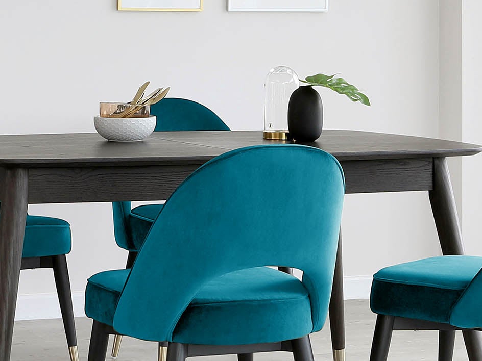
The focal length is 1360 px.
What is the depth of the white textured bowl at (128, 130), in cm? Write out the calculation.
Opposite edges: (94, 128), (155, 127)
Actual size ≈ 16.5 cm
Apparent size = √((155 − 94)² + (128 − 127)²) = 61 px
Distance = focal length × actual size / apparent size = 1360 × 16.5 / 61 = 367.9 cm
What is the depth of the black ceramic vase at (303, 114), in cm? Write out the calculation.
Opposite edges: (305, 85), (305, 144)
Actual size ≈ 16.7 cm
Apparent size = 144 − 85 = 59 px
Distance = focal length × actual size / apparent size = 1360 × 16.7 / 59 = 384.9 cm
